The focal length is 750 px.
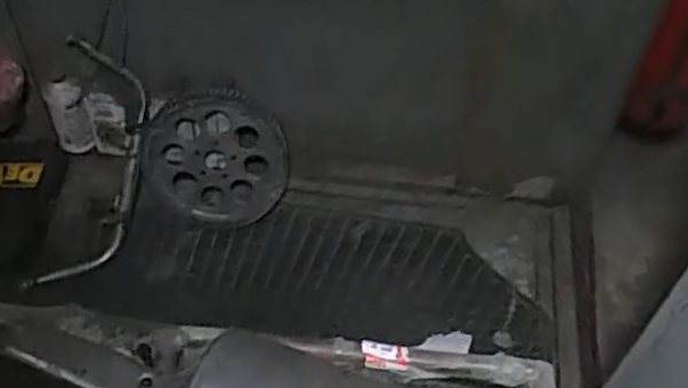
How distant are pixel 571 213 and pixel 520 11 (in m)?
0.437

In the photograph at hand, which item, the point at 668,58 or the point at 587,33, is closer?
the point at 668,58

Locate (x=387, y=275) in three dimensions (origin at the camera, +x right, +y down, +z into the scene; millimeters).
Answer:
(90, 171, 1585)

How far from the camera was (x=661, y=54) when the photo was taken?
130.0 centimetres

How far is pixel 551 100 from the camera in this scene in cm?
156.3

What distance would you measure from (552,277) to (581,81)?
398 millimetres

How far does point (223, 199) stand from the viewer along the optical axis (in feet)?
5.195

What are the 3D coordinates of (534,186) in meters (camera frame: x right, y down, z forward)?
(0.397, -0.016, 1.583)

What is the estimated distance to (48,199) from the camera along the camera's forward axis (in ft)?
4.960

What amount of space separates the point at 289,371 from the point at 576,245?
3.576 ft

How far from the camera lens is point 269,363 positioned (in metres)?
0.589

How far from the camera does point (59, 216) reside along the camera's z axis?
60.21 inches

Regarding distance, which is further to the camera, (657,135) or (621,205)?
(621,205)

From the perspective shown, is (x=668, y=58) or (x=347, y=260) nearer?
(x=668, y=58)

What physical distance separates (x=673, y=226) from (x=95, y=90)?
124.7 centimetres

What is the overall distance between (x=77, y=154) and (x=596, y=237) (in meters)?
1.102

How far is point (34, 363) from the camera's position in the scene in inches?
23.49

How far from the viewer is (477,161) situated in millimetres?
1614

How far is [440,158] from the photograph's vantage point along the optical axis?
1643 millimetres

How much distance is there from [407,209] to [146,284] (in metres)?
0.577

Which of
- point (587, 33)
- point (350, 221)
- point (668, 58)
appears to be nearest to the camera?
point (668, 58)

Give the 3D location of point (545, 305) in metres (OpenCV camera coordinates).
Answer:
(0.398, 0.219, 1.506)

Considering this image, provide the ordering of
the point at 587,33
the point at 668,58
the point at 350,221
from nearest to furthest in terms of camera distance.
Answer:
the point at 668,58 → the point at 587,33 → the point at 350,221
